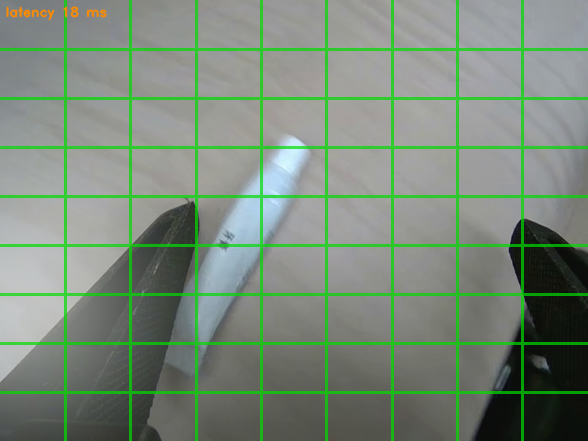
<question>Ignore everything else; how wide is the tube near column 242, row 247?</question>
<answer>0.6 inches</answer>
